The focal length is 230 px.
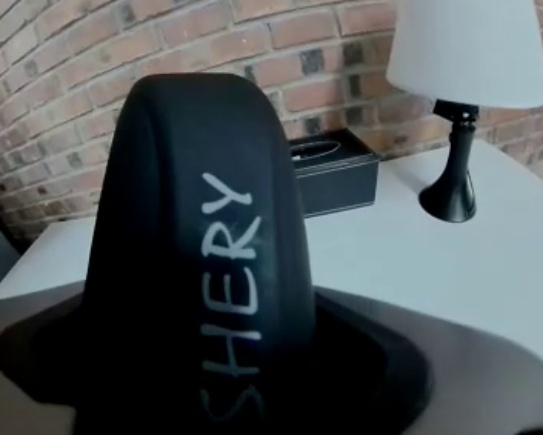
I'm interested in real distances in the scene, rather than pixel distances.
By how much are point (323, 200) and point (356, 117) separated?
19.0 centimetres

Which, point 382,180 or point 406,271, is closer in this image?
point 406,271

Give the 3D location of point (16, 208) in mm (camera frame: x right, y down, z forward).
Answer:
(-825, 14, 481)

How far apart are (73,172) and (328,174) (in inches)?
22.71

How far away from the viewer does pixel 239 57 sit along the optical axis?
33.5 centimetres

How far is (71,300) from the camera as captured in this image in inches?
2.63

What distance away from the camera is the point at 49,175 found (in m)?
0.424

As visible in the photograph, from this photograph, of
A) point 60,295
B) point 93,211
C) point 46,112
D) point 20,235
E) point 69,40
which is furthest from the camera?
point 20,235

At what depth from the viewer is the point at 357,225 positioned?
384 millimetres

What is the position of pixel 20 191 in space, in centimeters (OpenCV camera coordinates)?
(-74.1, -4.2, 44.1)

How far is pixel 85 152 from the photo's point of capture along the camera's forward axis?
402mm

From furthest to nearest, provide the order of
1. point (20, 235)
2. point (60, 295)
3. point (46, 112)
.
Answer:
point (20, 235), point (46, 112), point (60, 295)

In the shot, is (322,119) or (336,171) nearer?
(336,171)

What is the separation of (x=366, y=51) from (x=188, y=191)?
0.452 metres

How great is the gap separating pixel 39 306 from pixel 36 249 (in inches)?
26.44

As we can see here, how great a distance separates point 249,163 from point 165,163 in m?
0.028

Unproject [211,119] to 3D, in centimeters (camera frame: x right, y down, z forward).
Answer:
(-2.1, -3.5, 7.6)

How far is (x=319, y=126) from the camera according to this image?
438 mm

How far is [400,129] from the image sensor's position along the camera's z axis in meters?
0.462

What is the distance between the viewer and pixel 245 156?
77 mm

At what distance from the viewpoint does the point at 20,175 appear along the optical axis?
1.346 feet

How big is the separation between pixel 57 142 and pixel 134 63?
0.287 meters

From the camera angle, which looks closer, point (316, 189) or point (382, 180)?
point (316, 189)
